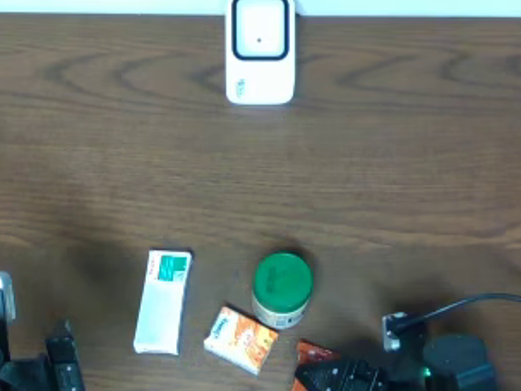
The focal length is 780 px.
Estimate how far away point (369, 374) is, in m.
0.803
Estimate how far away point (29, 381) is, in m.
0.593
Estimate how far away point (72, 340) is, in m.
0.606
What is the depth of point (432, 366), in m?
0.715
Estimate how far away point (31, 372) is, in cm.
58.8
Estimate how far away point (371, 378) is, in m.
0.800
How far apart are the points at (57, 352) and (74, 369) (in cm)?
1.9
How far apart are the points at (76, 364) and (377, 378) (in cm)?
32.6
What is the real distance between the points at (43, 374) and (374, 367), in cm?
35.9
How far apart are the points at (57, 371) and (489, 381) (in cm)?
37.5
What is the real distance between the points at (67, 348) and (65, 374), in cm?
2.1
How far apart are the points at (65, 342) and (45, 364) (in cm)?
2.9
